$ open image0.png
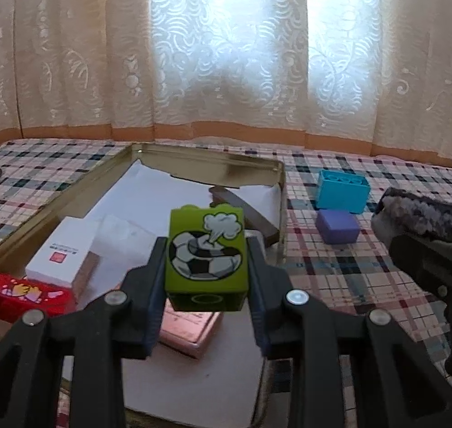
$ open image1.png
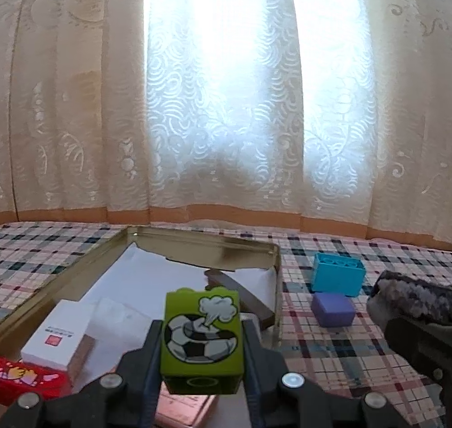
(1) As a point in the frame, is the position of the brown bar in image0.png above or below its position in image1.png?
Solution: above
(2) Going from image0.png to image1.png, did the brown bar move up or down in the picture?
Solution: down
